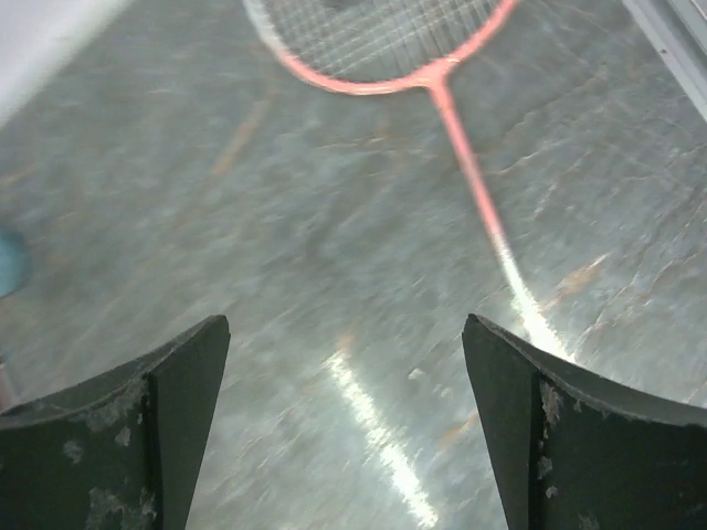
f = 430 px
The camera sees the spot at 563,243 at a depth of 27.7cm.
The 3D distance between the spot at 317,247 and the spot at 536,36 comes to 20.2cm.
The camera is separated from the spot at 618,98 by 26.4cm.
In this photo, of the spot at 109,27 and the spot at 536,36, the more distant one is the spot at 109,27.
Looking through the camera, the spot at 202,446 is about 12.4cm away.
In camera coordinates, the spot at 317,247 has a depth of 32.3cm.
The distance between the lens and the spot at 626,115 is 26.3cm.
